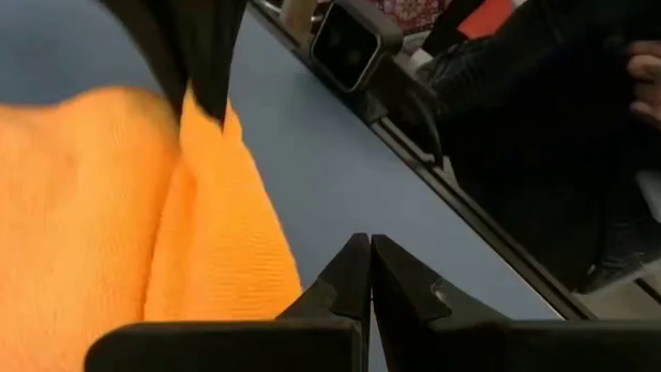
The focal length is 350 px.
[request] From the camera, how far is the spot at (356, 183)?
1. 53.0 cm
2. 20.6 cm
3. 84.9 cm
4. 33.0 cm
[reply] 2. 20.6 cm
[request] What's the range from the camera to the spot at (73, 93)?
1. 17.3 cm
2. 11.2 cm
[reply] 1. 17.3 cm
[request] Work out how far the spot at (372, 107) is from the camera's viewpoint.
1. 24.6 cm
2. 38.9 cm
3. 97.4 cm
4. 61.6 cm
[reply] 1. 24.6 cm
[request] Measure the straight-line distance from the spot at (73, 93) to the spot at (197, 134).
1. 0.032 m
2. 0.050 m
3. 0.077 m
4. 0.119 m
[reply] 3. 0.077 m
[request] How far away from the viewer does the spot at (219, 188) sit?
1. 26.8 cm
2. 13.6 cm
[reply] 2. 13.6 cm
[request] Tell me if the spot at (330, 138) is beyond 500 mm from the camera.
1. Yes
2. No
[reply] 2. No
